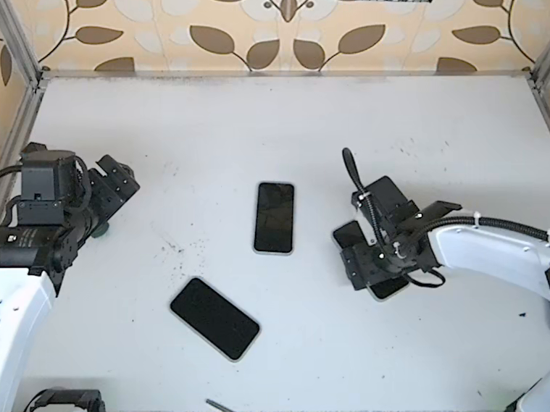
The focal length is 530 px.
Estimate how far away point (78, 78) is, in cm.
123.2
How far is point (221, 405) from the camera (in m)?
0.791
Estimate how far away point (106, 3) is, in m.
1.119
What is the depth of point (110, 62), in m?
1.241
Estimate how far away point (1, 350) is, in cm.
46.3
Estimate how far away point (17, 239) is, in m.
0.550
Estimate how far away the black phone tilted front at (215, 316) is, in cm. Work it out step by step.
Opposite edges: (181, 289), (249, 344)
Physical size: about 14.3 cm
Size in the image = sqrt((249 - 181)^2 + (344 - 289)^2) = 87 px
Depth = focal length * physical size / size in the image = 530 * 14.3 / 87 = 87.1 cm
